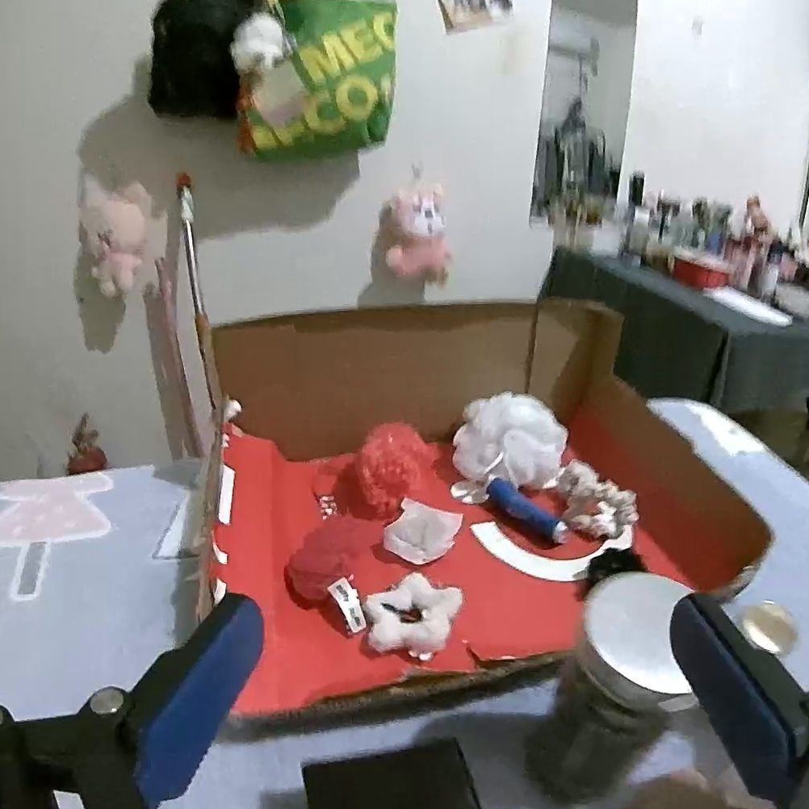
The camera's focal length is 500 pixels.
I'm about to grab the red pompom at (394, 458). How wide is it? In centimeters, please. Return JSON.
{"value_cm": 5.1}
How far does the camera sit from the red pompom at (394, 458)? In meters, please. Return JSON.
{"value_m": 0.367}
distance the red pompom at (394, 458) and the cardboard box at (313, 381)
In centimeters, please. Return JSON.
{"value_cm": 10.3}
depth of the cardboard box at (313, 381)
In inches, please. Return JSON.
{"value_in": 15.7}
